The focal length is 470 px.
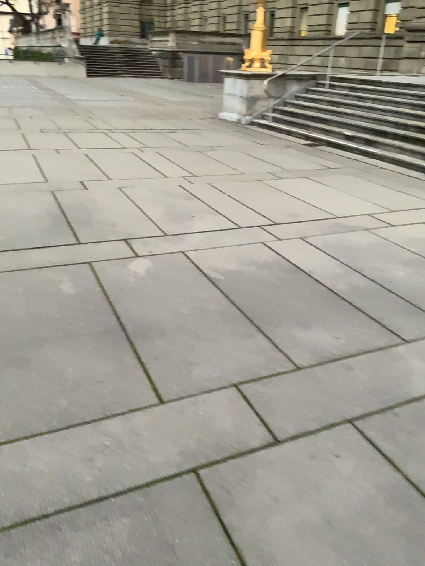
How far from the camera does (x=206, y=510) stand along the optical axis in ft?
5.30

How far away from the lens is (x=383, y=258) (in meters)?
3.84

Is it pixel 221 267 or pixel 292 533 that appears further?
pixel 221 267

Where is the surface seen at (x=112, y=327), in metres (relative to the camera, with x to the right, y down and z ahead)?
(-0.57, 0.29, 2.69)

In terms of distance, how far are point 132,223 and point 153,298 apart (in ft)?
4.82

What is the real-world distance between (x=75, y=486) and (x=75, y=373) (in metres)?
0.68

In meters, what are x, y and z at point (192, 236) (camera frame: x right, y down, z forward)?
(-0.17, -0.35, 4.09)

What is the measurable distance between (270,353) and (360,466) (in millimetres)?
813

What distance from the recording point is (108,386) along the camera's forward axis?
86.5 inches

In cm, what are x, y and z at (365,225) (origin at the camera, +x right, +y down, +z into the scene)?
(151, -51, 462)

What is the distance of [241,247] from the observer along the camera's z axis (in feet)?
12.8

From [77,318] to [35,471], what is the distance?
114 centimetres

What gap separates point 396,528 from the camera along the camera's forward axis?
160 centimetres

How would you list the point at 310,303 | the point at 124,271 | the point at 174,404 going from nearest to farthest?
1. the point at 174,404
2. the point at 310,303
3. the point at 124,271

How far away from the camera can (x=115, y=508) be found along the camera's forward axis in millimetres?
1607

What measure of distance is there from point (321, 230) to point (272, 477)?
3024mm

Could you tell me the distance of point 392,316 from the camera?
2.96m

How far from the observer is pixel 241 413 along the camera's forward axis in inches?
81.6

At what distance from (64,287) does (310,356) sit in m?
1.66

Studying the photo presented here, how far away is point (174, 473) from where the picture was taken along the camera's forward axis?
1.75 m

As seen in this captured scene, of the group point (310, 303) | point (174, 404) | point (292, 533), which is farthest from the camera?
point (310, 303)

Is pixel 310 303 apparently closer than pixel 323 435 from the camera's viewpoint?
No

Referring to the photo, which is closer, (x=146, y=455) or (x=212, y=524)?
(x=212, y=524)
